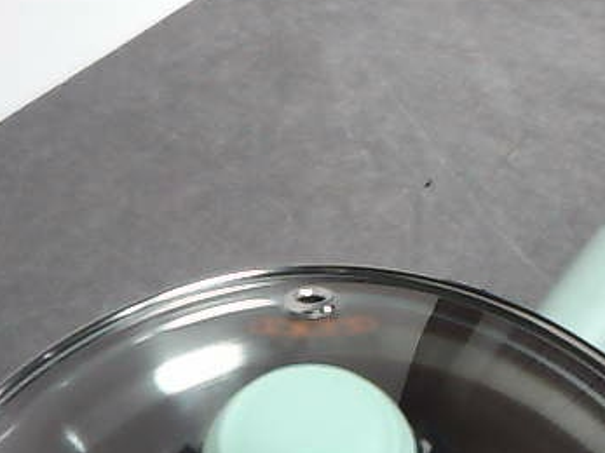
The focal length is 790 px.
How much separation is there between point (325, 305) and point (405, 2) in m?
0.50

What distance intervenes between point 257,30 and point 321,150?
0.575ft

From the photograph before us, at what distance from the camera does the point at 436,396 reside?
0.592 ft

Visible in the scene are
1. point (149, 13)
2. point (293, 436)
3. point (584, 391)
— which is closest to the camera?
point (293, 436)

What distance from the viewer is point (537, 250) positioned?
1.349 ft

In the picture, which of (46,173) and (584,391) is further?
(46,173)

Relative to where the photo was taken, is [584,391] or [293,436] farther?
[584,391]

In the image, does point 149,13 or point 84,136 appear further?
point 149,13

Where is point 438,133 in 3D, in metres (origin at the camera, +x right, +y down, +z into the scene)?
(0.086, -0.059, 0.502)

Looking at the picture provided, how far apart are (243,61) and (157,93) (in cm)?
7.0

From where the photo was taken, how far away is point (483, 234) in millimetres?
425

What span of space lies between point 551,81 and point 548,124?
53mm

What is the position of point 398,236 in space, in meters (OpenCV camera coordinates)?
(0.052, 0.005, 0.429)

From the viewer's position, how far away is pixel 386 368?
0.18 meters

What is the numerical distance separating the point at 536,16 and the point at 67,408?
532 mm

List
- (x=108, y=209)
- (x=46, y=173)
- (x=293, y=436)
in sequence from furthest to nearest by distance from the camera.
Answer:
1. (x=46, y=173)
2. (x=108, y=209)
3. (x=293, y=436)

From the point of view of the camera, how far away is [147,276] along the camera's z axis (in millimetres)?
419

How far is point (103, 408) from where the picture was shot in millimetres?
178

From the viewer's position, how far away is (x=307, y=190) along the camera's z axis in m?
0.47

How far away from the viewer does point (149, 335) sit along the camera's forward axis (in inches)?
7.35

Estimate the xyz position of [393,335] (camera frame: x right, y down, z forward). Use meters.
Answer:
(0.022, 0.026, 0.188)

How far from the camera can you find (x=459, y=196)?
0.45 metres

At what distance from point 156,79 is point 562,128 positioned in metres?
0.28
